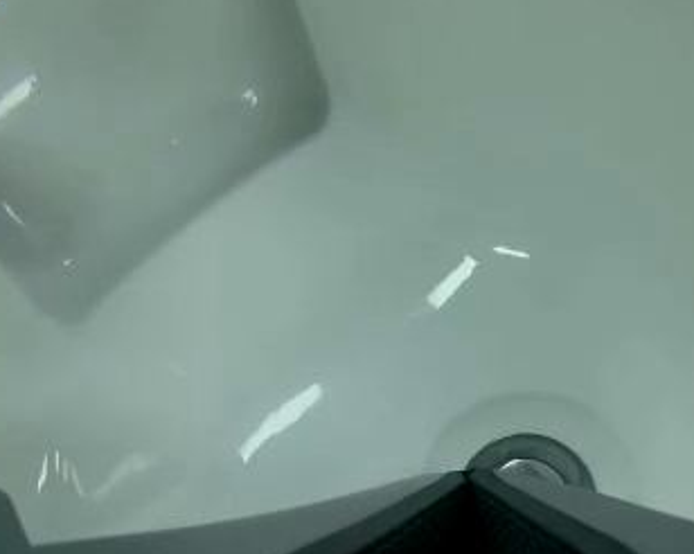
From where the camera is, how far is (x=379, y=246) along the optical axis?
406 millimetres

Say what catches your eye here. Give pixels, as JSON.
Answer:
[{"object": "stopper", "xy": [532, 467]}]

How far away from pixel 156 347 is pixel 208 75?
36.4 centimetres

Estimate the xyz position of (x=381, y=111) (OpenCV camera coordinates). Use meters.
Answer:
(0.034, -0.209, 0.416)

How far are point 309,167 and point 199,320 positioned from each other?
238 mm

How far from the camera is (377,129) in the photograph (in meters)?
0.42

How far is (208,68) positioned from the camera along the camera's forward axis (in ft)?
1.49

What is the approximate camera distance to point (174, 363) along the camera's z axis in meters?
0.45

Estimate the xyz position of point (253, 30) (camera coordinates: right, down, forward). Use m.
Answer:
(-0.150, -0.337, 0.445)

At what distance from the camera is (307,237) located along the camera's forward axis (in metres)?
0.43

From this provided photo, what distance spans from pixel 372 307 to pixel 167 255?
0.949ft

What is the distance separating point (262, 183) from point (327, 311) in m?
0.19

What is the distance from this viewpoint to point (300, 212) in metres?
0.43

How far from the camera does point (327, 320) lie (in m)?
0.41

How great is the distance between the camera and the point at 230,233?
457 mm
